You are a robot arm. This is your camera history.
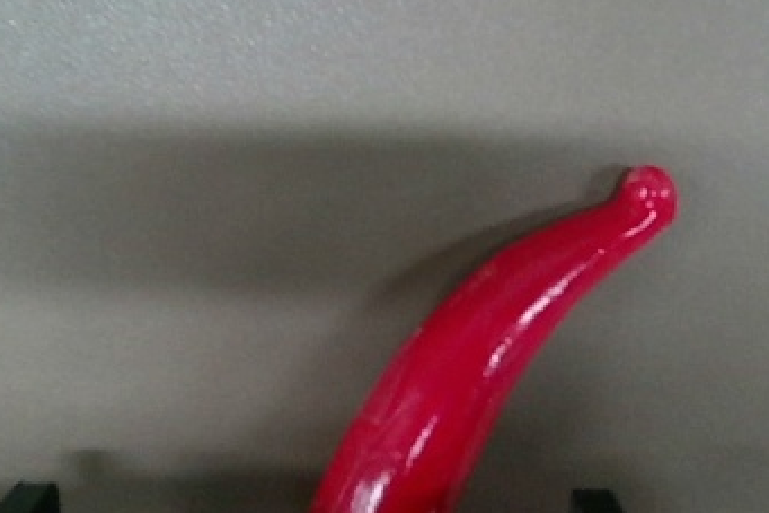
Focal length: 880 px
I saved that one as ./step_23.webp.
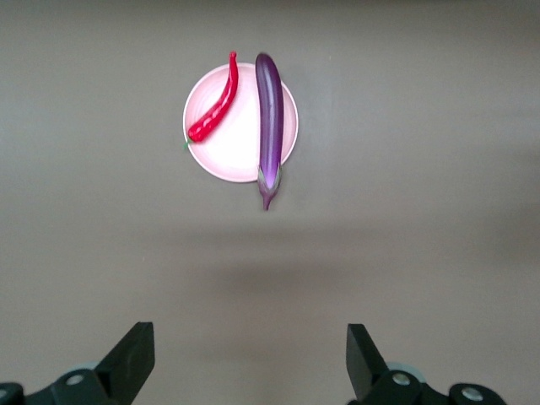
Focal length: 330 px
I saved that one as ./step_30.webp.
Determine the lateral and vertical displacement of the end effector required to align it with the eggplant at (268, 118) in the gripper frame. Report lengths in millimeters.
3mm to the right and 170mm up, then it's aligned.

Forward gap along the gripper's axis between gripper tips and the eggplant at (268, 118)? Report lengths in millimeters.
Close to 375mm.

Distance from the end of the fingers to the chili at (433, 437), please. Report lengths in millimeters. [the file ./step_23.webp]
31mm in a straight line.

